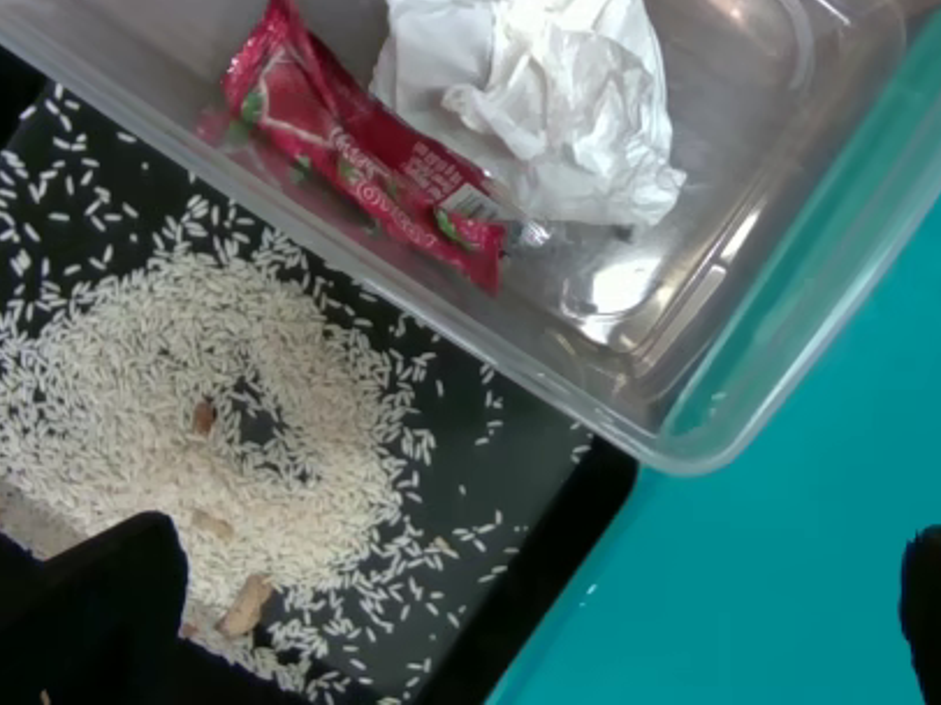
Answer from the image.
Operator: Tell me whether the red sauce packet near column 295, row 93 is left or right of the end effector.
Robot: Left.
Operator: I'm the arm. In my wrist camera, how far is the red sauce packet near column 295, row 93 above or below where I'm pointing?
Robot: 2.0 cm up.
Operator: What forward advance puts the fingertips level with the red sauce packet near column 295, row 93?
Robot: 18.4 cm.
